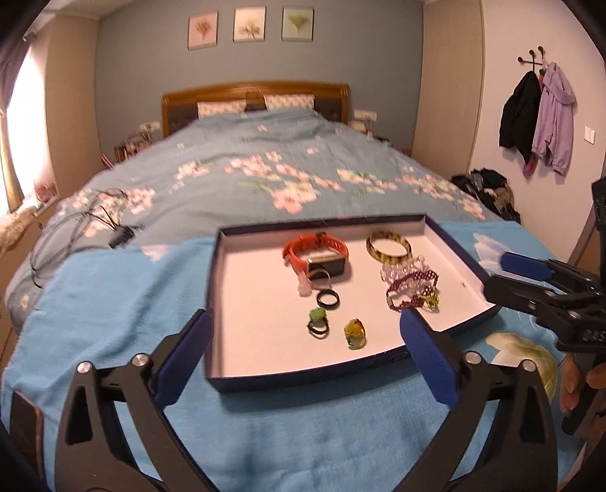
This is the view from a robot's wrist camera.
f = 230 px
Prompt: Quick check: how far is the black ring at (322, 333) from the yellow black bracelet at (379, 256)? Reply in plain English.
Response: Just about 13.0 cm.

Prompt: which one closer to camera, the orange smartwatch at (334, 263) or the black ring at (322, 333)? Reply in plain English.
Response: Pretty sure it's the black ring.

